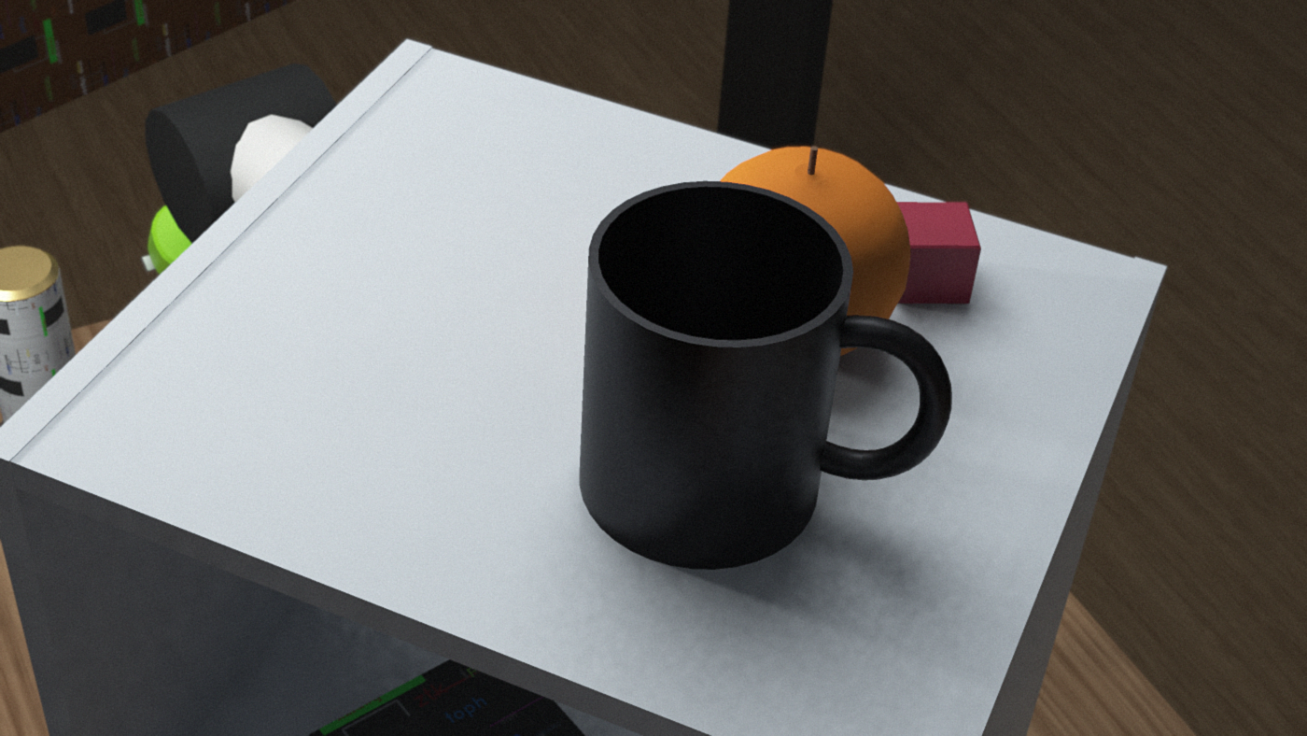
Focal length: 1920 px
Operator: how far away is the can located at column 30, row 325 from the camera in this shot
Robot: 47.1 inches.
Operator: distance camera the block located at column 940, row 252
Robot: 27.6 inches.
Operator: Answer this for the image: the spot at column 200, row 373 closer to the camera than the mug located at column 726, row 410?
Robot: Nope.
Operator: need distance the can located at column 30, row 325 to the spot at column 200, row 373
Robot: 22.7 inches.
